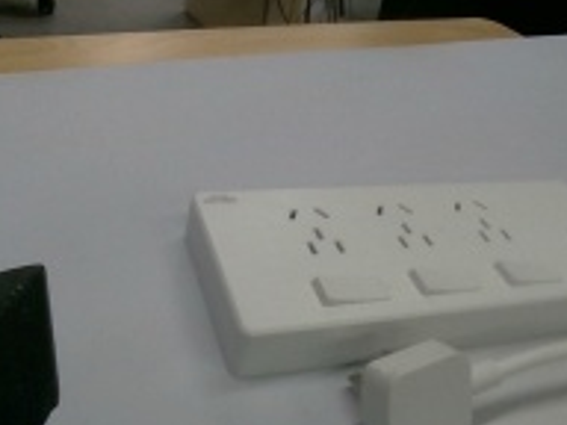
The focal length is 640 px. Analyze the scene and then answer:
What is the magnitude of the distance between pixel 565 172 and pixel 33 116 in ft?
1.089

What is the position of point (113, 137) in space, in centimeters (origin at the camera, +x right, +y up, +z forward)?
(-9.4, 4.1, 35.5)

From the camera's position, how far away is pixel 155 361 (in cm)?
23.5

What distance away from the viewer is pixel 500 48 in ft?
1.984

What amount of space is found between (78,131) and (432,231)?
7.73 inches

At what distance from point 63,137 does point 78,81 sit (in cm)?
6.8

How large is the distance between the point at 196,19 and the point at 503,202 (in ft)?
6.391

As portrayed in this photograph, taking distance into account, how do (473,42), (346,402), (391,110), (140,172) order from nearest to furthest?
(346,402) < (140,172) < (391,110) < (473,42)

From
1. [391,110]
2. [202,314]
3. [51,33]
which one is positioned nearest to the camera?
[202,314]

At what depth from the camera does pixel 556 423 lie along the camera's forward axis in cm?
24.9

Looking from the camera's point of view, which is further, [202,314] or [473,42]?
[473,42]

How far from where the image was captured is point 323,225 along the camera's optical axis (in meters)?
0.283

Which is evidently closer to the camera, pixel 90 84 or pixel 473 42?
pixel 90 84

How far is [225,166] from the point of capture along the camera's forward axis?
0.353 m

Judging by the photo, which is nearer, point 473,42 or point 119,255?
point 119,255

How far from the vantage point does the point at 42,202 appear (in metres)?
0.297

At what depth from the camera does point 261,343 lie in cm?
22.8

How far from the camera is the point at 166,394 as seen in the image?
0.733 ft

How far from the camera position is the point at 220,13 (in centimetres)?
197.3

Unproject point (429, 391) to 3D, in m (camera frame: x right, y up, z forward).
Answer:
(0.049, -0.060, 0.212)

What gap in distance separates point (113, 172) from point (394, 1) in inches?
54.70

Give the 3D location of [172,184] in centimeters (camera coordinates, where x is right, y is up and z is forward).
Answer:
(-5.7, 1.4, 32.9)

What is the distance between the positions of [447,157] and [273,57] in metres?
0.155
